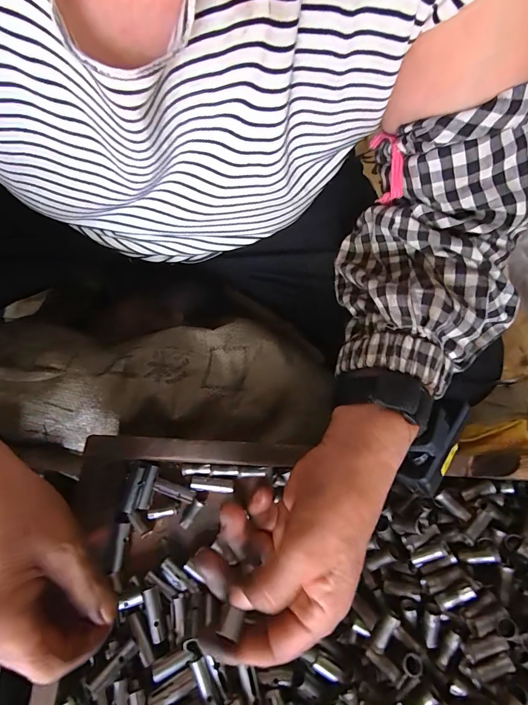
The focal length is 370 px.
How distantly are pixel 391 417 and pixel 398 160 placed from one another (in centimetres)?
17.6

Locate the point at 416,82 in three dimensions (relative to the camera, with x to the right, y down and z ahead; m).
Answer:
(0.089, -0.157, 0.215)

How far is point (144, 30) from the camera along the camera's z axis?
17.9 cm

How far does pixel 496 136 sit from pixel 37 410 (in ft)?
1.350

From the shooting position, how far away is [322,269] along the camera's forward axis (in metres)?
0.390

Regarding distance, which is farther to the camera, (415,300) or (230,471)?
(230,471)

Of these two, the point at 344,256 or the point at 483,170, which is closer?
the point at 483,170

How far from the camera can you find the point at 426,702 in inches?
8.73

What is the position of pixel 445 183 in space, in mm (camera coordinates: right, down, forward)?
(122, -114, 248)

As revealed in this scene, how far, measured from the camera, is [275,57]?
0.191m

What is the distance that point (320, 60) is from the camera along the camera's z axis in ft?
0.662

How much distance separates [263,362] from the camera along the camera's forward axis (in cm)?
36.5

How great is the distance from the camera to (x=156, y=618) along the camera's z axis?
0.281 meters

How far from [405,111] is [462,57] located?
40mm

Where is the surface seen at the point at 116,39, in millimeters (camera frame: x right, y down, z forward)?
(-72, -153, 180)

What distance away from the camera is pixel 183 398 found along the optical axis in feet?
1.174

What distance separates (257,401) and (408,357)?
0.155 meters

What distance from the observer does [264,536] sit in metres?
0.235

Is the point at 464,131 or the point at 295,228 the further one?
the point at 295,228

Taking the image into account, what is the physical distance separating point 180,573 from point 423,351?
0.840ft

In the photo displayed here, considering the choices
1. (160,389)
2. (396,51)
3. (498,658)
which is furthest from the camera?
(160,389)

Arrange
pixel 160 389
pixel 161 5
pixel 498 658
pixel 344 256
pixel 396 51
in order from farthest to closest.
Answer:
pixel 160 389 > pixel 344 256 > pixel 498 658 > pixel 396 51 > pixel 161 5

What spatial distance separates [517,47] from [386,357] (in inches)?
7.04
